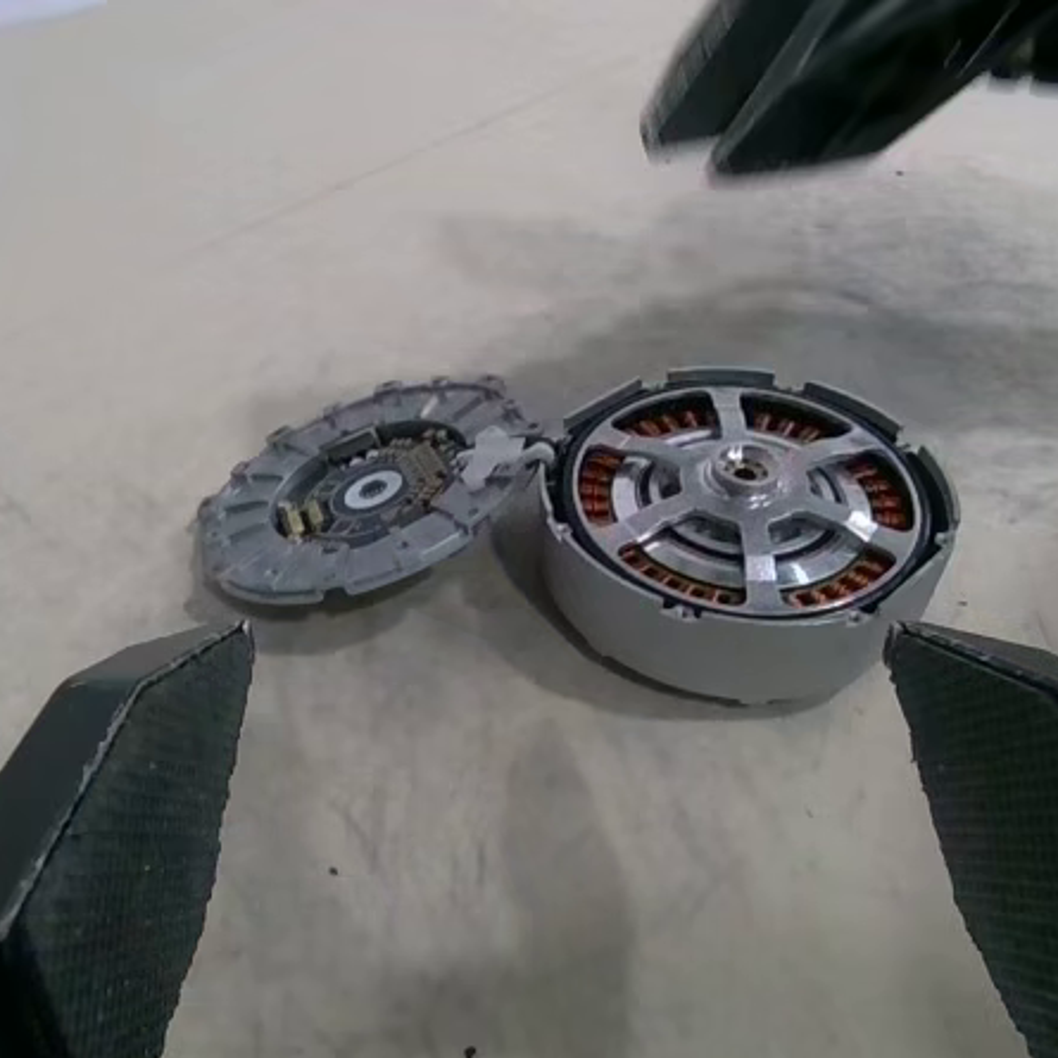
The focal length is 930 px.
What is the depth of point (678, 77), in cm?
15.0
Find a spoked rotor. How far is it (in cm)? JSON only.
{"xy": [747, 488], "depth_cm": 19.7}
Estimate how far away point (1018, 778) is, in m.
0.079
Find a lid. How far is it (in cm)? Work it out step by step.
Location: (357, 493)
Endpoints: (203, 565), (530, 423)
Size in the image = sqrt((530 - 203)**2 + (565 - 423)**2) = 357 px
Real size ~ 8.7 cm
Distance = focal length * real size / size in the image = 930 * 8.7 / 357 = 22.7 cm
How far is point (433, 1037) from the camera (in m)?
0.150
